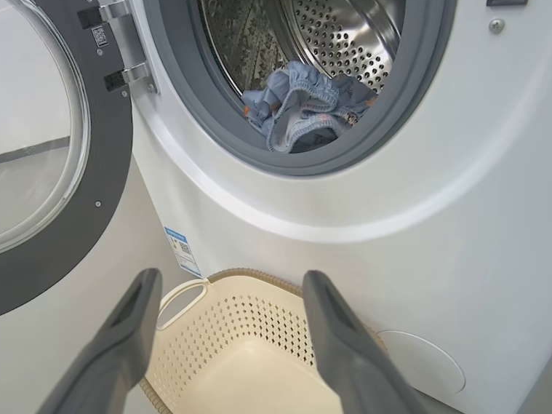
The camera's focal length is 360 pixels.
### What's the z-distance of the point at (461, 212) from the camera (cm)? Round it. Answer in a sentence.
The depth of the point at (461, 212) is 30 cm.

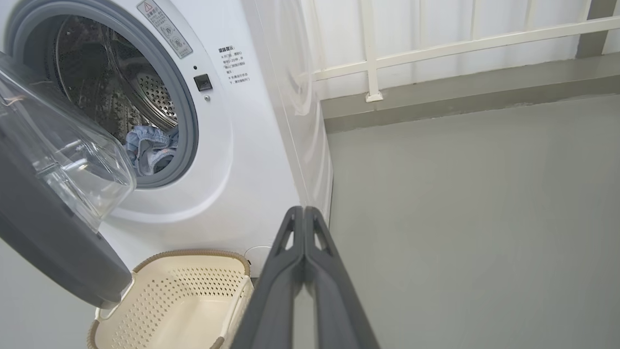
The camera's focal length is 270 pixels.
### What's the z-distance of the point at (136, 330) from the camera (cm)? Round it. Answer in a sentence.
The depth of the point at (136, 330) is 53 cm.

